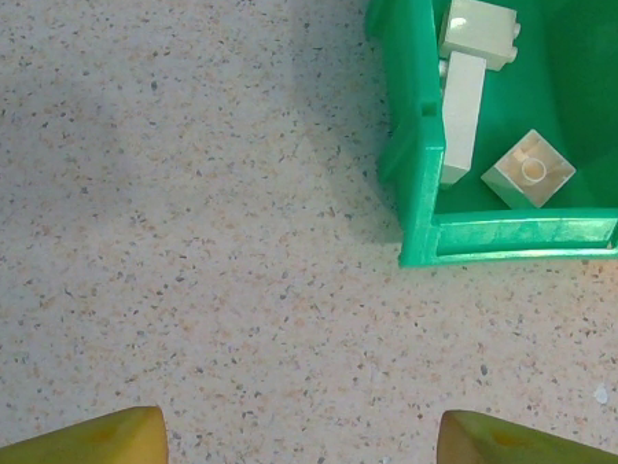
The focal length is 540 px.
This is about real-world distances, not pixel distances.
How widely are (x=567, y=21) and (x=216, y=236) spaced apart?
231 mm

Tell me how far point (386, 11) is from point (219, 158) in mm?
119

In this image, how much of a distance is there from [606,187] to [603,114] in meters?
0.037

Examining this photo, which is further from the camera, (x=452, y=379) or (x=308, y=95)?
(x=308, y=95)

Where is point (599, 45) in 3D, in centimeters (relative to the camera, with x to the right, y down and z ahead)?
(15.0, -9.6, 28.0)

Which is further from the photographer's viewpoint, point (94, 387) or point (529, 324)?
point (529, 324)

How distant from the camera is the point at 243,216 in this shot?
0.283 metres

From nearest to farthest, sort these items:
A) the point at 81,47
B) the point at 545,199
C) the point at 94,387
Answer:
the point at 94,387 < the point at 545,199 < the point at 81,47

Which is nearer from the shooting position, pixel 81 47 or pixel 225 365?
pixel 225 365

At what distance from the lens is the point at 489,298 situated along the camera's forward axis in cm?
28.6

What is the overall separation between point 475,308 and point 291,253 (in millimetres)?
101

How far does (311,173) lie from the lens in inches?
11.53

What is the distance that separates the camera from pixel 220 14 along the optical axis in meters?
0.311

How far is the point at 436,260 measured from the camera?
258mm

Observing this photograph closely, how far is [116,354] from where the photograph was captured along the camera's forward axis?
259 mm

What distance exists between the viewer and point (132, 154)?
285 mm

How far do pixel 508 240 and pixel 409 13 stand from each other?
4.51 inches

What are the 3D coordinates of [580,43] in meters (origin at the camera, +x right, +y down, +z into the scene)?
(0.148, -0.103, 0.295)

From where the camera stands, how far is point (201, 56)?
11.95 inches

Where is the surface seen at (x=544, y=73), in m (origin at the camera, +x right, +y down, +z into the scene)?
(0.139, -0.094, 0.320)

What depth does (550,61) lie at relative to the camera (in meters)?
0.322

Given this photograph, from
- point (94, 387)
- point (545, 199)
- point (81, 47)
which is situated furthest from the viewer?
point (81, 47)

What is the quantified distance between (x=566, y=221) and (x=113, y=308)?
223 millimetres
